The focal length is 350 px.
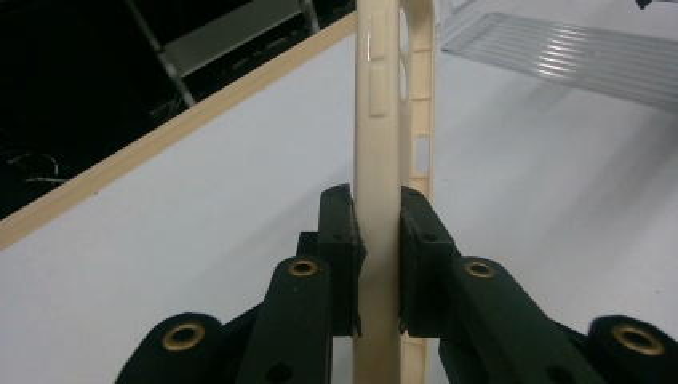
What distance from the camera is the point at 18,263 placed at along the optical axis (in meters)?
0.296

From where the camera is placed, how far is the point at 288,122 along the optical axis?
34.4 cm

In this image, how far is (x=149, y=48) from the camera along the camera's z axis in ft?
4.522

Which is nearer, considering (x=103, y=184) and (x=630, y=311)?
(x=630, y=311)

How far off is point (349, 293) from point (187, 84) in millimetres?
1716

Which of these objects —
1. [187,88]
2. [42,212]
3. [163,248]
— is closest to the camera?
[163,248]

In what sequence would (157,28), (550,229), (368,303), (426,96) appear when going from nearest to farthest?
(368,303), (426,96), (550,229), (157,28)

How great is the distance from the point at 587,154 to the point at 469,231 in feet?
0.344

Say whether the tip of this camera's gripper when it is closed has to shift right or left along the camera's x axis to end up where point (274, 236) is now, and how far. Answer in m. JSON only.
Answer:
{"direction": "left", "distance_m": 0.057}

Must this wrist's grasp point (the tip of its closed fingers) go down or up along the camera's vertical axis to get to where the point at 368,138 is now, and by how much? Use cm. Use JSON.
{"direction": "up", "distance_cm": 2.0}

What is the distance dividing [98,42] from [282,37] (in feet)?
3.299

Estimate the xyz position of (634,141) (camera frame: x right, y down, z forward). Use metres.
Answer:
(0.202, -0.035, 0.236)

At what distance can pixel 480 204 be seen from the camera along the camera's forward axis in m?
0.232

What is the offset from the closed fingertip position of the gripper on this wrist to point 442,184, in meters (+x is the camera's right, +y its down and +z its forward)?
(0.064, -0.013, 0.136)

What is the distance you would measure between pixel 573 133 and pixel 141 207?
0.357m

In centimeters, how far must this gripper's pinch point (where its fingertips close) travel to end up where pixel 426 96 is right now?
7.9

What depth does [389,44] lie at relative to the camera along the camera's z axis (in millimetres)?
83

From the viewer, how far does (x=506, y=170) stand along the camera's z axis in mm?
245

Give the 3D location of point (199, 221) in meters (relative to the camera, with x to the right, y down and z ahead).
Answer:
(-0.113, 0.024, 0.280)

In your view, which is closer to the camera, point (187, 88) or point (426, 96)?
point (426, 96)

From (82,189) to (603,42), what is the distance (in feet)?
1.735

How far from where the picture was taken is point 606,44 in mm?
311

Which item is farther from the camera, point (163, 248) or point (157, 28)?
point (157, 28)

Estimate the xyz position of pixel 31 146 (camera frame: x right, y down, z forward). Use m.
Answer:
(-1.102, -0.164, 1.231)

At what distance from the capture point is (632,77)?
0.905 ft

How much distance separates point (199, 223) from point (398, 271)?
0.232 m

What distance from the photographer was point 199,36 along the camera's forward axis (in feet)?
4.961
